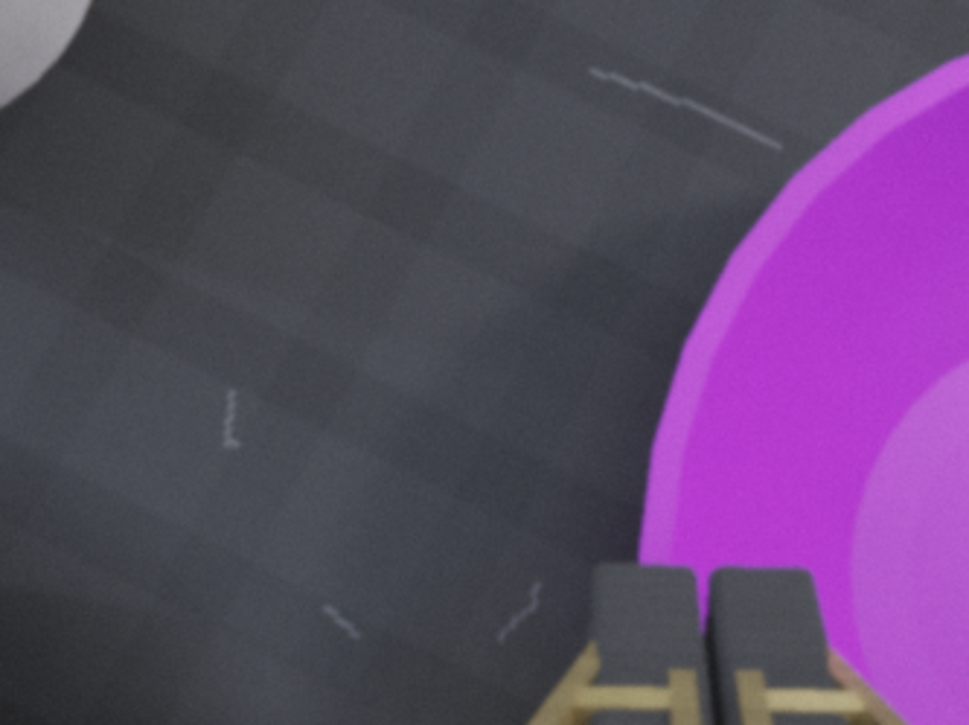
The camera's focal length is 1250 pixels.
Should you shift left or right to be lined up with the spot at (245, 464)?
left

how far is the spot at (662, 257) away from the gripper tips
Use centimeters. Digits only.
6.8

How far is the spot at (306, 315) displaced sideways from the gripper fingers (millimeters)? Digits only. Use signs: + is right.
-48

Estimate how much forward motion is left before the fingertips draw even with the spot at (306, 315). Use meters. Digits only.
0.061

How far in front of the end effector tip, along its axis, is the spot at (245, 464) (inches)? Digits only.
1.9

